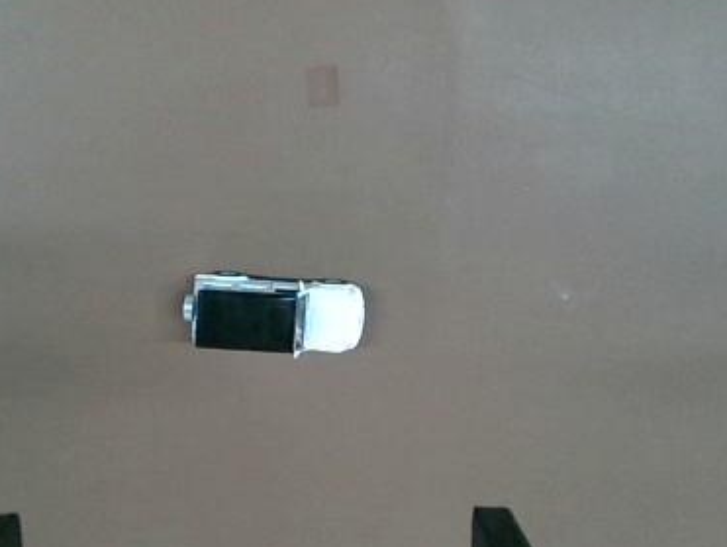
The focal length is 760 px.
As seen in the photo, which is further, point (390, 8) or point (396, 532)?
point (396, 532)

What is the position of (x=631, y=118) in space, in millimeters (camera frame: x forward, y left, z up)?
(587, -202, 118)

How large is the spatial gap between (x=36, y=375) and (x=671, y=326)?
1.634 ft

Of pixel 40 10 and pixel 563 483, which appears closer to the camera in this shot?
pixel 40 10

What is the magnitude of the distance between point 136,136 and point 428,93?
0.221 metres

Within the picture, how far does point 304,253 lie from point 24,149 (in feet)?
0.736

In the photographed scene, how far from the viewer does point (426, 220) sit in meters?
0.585

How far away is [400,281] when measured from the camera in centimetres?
59.1

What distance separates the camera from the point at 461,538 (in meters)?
0.632

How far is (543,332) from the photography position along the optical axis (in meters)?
0.609

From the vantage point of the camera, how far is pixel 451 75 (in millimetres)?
568

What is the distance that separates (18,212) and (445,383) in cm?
35.4

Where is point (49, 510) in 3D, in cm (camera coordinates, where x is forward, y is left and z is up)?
(59.4, 25.1, -18.9)

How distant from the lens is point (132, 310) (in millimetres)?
574

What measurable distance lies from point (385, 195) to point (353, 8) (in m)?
0.140

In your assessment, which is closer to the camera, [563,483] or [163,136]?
[163,136]

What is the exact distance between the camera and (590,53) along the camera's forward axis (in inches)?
22.64

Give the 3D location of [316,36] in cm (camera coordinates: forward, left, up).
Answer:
(55.2, 3.5, 17.5)

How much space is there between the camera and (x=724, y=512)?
25.60 inches

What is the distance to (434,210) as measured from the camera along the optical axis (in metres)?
0.584

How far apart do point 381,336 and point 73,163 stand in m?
0.269
